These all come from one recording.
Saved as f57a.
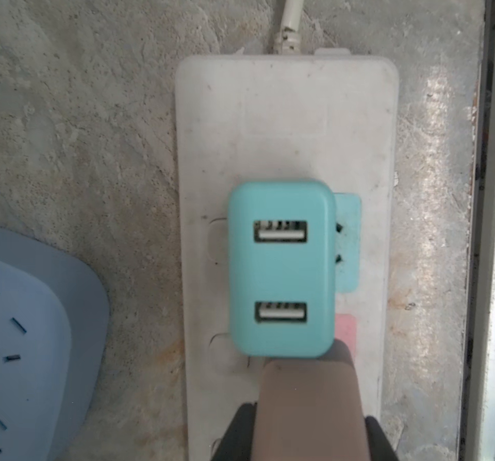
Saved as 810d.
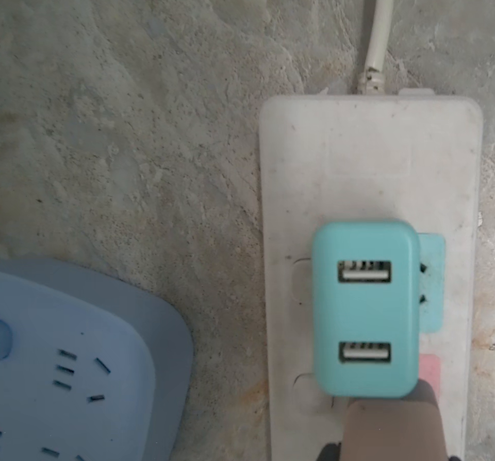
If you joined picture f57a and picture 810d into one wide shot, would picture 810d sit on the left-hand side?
yes
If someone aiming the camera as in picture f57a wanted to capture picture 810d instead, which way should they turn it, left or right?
left
